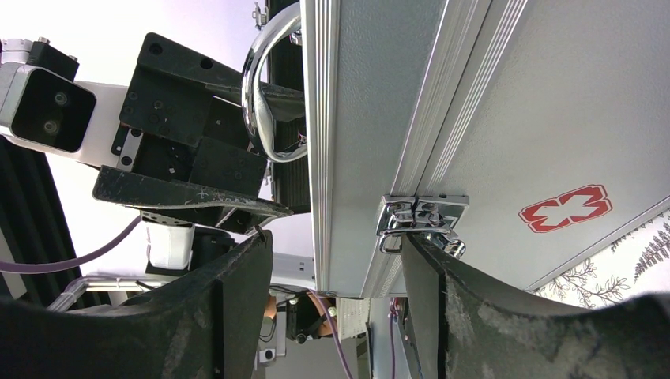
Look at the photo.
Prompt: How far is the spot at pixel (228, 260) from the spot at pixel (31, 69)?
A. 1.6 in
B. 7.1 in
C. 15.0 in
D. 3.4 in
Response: B

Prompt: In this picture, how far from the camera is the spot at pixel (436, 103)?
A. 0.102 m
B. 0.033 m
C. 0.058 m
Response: A

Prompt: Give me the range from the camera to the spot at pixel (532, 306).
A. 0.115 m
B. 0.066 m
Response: B

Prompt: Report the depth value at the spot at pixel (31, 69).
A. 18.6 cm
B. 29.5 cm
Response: A

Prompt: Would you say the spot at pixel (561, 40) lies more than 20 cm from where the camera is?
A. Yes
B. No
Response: B

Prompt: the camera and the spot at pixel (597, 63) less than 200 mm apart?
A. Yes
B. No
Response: A

